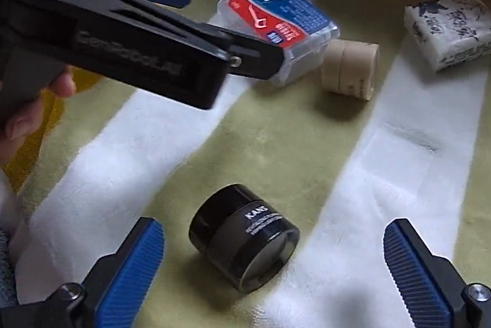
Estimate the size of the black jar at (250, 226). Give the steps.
True size: about 3.2 cm
Edge pixels: (215, 268), (269, 204)
Size in the image = sqrt((269 - 215)^2 + (268 - 204)^2) = 84 px
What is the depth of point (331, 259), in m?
0.136
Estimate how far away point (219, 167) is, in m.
0.166
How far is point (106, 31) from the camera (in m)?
0.082
